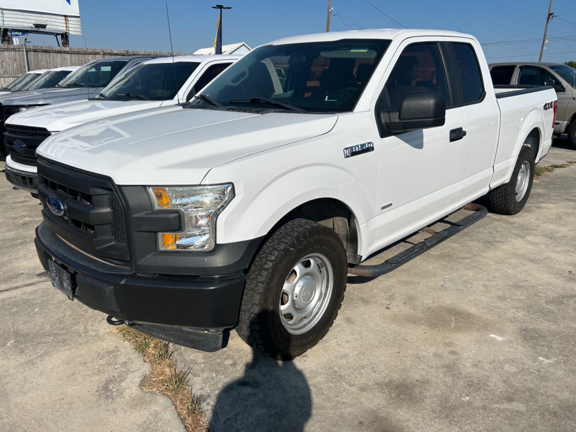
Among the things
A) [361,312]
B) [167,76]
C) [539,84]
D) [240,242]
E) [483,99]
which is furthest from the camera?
[539,84]

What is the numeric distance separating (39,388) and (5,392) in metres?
0.18

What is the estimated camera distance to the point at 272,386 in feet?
8.84

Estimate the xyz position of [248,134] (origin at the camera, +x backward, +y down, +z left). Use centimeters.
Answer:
(-259, -45, 21)

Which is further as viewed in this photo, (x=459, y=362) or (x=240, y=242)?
(x=459, y=362)

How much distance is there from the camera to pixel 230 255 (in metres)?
2.30

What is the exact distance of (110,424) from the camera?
2412mm

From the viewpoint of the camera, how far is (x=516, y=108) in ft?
16.0

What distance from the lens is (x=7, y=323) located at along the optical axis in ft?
11.0

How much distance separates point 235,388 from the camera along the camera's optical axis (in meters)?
2.68

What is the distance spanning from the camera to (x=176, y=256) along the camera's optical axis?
2305 millimetres

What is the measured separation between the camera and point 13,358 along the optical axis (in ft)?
9.69

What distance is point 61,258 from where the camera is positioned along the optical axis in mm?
2686

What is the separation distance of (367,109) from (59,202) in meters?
1.94

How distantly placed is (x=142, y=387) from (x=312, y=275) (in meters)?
1.17

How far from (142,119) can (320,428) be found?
7.38 ft

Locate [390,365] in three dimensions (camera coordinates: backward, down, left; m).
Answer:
(-2.87, 0.90, -0.62)

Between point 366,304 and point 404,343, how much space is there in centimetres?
58

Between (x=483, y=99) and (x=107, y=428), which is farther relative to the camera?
(x=483, y=99)

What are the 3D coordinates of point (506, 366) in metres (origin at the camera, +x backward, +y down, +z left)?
(-2.86, 0.90, -1.31)

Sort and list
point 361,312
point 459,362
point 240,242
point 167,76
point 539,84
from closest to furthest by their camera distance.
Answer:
point 240,242
point 459,362
point 361,312
point 167,76
point 539,84

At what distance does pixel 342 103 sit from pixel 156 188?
4.73 feet

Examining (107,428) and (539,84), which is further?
(539,84)
